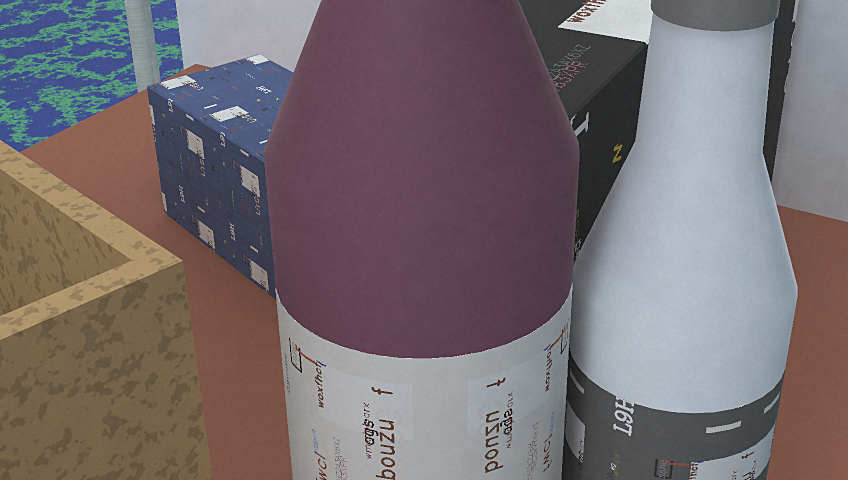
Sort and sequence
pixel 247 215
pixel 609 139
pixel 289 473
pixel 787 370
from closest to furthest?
pixel 609 139 < pixel 289 473 < pixel 787 370 < pixel 247 215

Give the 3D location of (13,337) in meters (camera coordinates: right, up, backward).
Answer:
(-0.086, -0.020, -0.251)

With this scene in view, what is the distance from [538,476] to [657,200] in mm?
78

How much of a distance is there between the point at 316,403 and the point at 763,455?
0.420 feet

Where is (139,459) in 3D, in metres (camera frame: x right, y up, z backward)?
(-0.069, -0.053, -0.289)

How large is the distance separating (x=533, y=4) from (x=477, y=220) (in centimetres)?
15.9

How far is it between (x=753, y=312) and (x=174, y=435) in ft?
0.484

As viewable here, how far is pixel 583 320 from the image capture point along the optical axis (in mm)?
321

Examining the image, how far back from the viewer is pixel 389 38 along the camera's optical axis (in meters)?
0.253

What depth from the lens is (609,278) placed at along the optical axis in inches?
12.18

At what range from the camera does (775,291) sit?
1.002 ft

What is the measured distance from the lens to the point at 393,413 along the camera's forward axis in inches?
11.18

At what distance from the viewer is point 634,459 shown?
0.324 metres

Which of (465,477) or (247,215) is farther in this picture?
(247,215)

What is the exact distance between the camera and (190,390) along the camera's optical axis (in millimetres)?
292

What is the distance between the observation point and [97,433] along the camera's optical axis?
0.277m

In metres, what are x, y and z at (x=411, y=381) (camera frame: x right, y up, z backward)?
(-0.003, -0.033, -0.279)

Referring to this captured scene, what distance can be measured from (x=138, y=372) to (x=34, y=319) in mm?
32

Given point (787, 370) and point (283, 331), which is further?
point (787, 370)

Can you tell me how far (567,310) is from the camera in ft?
0.979

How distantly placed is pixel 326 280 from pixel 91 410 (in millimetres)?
61

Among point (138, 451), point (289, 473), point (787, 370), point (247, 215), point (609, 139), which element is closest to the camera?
point (138, 451)

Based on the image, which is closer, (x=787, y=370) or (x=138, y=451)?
(x=138, y=451)
